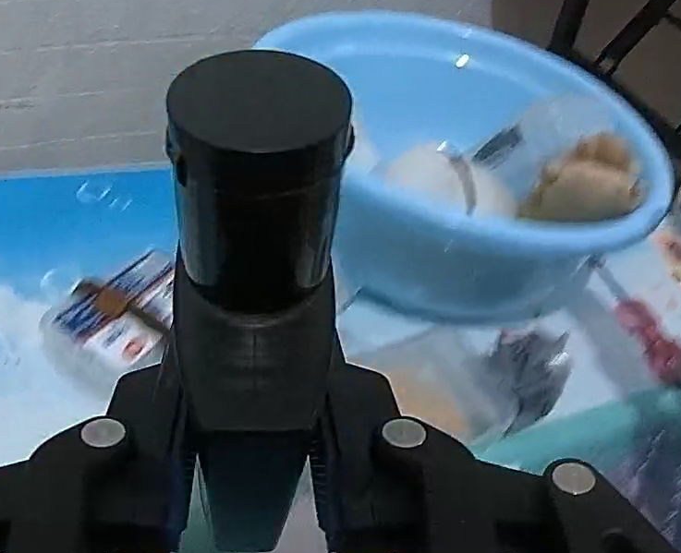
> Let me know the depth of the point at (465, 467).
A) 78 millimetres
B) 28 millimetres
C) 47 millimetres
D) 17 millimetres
A)
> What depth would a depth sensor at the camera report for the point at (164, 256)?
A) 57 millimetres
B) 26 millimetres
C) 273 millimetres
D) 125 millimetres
C)
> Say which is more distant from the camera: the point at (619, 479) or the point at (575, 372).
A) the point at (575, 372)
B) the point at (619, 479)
A)
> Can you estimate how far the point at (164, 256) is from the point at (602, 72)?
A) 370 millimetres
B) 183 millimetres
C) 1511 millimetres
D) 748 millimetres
D)
